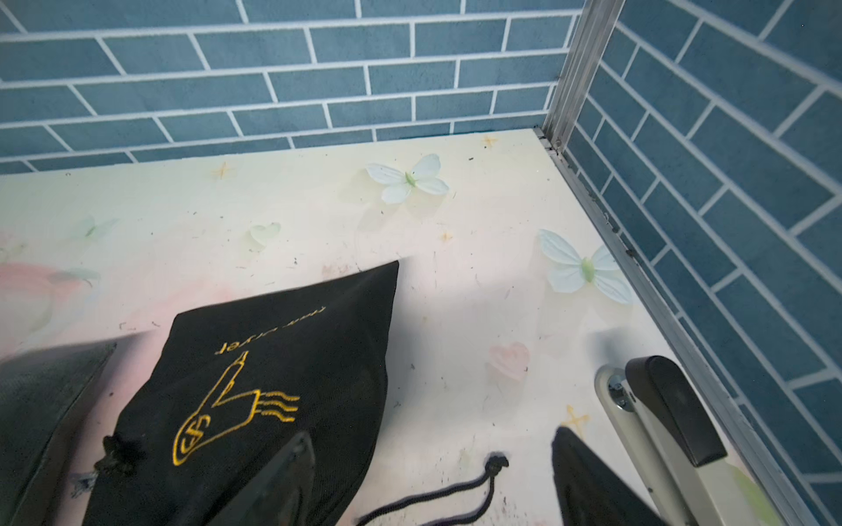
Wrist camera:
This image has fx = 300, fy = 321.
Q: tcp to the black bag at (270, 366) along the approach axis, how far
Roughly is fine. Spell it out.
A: Eight centimetres
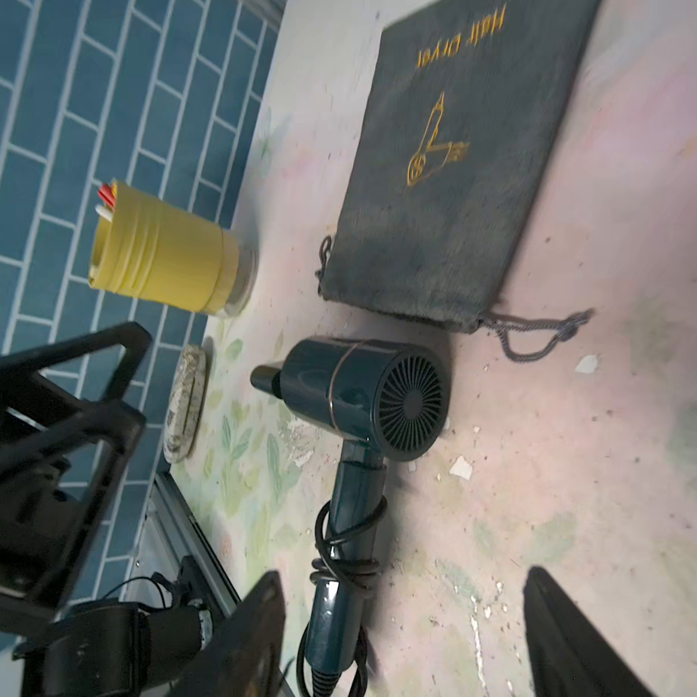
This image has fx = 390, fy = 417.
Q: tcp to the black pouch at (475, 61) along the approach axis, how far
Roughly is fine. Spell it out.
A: Twenty-nine centimetres
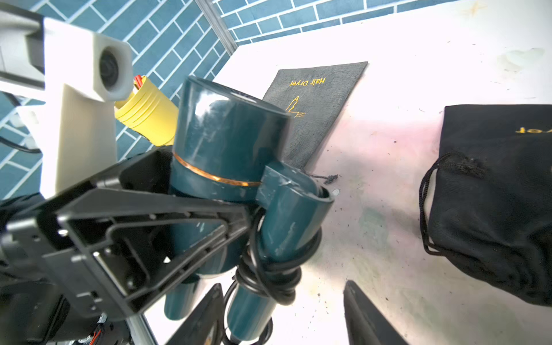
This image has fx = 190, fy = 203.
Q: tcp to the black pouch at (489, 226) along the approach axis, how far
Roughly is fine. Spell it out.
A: Five centimetres
